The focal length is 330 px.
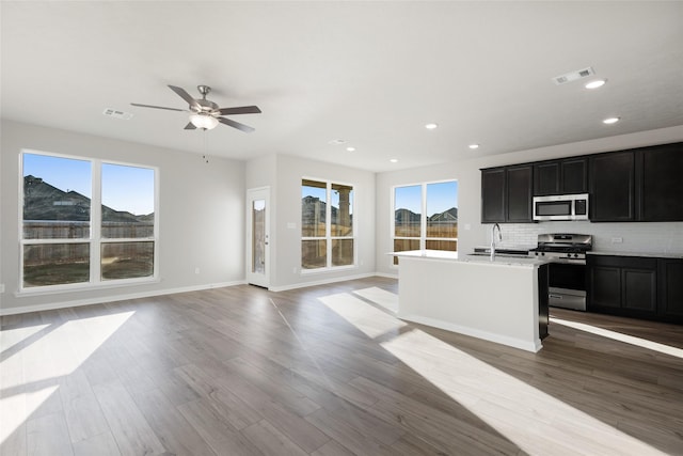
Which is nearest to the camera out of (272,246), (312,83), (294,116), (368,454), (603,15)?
(368,454)

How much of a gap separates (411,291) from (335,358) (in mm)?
1695

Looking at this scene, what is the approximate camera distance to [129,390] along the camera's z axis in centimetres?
258

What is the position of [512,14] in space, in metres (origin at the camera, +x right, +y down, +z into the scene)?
(1.19, -1.49, 2.30)

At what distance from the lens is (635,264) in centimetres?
462

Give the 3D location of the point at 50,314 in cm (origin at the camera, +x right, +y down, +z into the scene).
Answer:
(-417, 124, 473)

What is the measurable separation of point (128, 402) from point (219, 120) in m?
2.81

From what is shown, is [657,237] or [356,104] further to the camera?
[657,237]

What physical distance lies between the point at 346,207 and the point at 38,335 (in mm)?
5933

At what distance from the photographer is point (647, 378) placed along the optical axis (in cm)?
280

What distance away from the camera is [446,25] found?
2430mm

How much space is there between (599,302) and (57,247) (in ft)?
27.4

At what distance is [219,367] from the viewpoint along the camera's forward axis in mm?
2990

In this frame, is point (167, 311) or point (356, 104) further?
point (167, 311)

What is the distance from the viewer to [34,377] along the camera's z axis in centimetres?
280

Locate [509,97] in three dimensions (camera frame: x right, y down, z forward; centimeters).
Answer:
(189, -146, 371)

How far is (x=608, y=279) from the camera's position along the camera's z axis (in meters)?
4.84

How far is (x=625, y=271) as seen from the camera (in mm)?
4711

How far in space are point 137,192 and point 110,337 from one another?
3.12 metres

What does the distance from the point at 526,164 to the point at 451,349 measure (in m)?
4.04

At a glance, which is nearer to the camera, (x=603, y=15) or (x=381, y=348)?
(x=603, y=15)

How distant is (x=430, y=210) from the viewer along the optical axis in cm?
779

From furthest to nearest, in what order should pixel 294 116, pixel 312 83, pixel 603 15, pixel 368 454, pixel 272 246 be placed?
pixel 272 246 > pixel 294 116 > pixel 312 83 > pixel 603 15 > pixel 368 454
